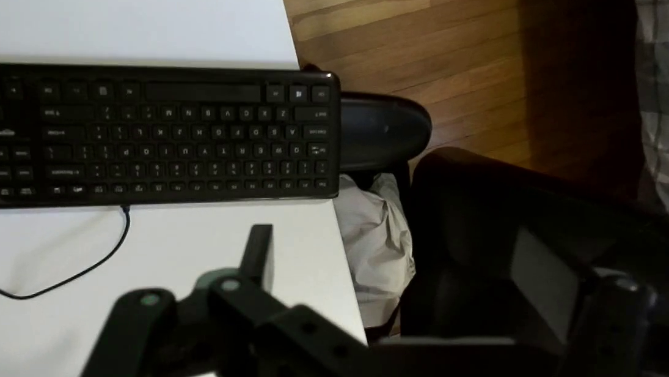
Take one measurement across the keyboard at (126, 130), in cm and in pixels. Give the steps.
Actual span ~ 13.6 cm
Endpoints: (126, 67), (126, 204)
Apparent span = 204 - 67 = 137 px
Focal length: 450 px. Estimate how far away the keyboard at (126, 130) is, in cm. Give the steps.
Depth = focal length * actual span / apparent span = 450 * 13.6 / 137 = 44.7 cm
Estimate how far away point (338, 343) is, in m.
0.087
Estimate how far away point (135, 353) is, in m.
0.090
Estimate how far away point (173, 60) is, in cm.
44.8
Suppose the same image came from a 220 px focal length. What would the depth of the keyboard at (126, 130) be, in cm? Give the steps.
Depth = focal length * actual span / apparent span = 220 * 13.6 / 137 = 21.8 cm
